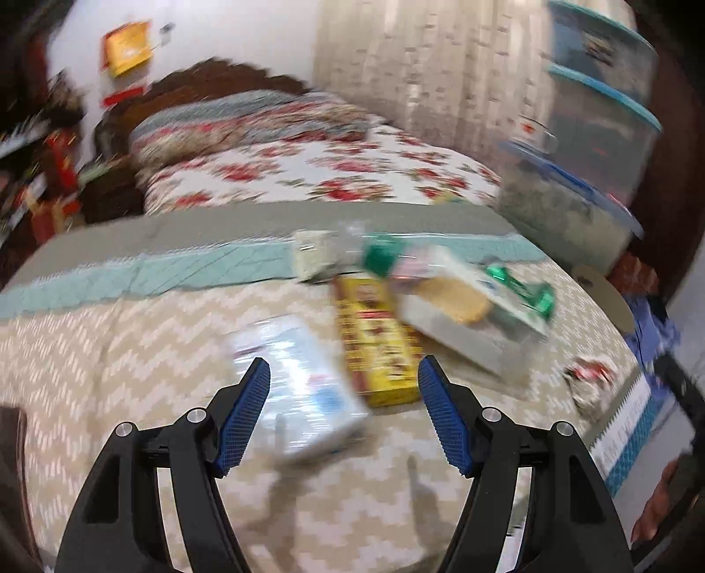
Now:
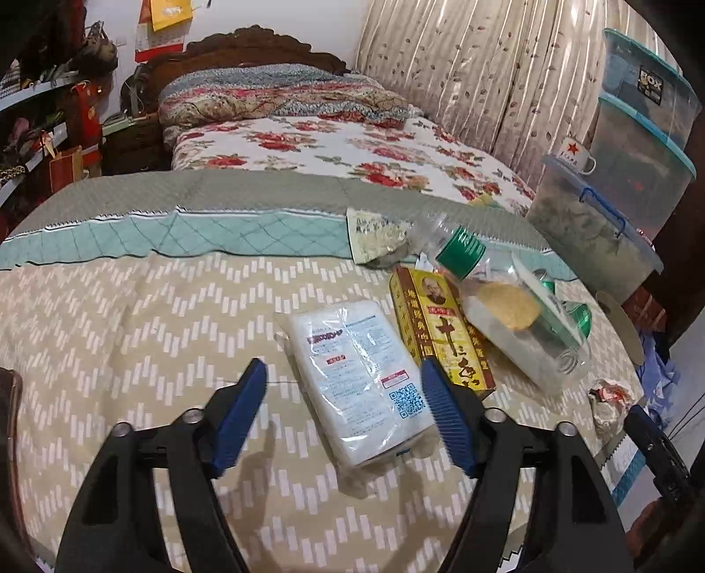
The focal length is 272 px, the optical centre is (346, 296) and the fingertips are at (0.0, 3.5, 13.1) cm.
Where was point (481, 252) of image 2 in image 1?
[402, 252]
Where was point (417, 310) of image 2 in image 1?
[348, 316]
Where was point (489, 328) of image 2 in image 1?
[431, 324]
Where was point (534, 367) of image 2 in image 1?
[491, 357]
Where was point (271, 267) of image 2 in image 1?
[220, 296]
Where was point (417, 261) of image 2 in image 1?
[357, 270]
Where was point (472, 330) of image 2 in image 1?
[408, 329]
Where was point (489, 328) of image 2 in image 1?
[432, 324]
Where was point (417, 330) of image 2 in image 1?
[346, 336]
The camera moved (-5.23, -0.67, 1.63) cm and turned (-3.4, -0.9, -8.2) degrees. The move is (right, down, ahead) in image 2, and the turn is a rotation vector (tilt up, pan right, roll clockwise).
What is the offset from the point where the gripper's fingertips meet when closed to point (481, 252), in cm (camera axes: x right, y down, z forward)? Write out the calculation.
In image 1: (402, 252)
Lens distortion: too large to triangulate
Estimated depth ≈ 18.5 cm
Right of the camera ≈ 10.2 cm
Down from the camera ≈ -3.3 cm
From the fingertips = (right, down, depth) − fingertips = (10.2, -3.3, 18.5) − (0.0, 3.5, 13.1) = (10.2, -6.8, 5.4) cm
Would closing now pinch that exact spot? no
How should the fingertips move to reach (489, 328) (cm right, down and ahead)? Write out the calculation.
In image 1: (431, 324)
Lens distortion: too large to triangulate
Estimated depth ≈ 20.7 cm
Right of the camera ≈ 12.2 cm
Down from the camera ≈ 2.7 cm
From the fingertips = (right, down, depth) − fingertips = (12.2, 2.7, 20.7) − (0.0, 3.5, 13.1) = (12.2, -0.8, 7.6) cm
Would closing now pinch that exact spot? no
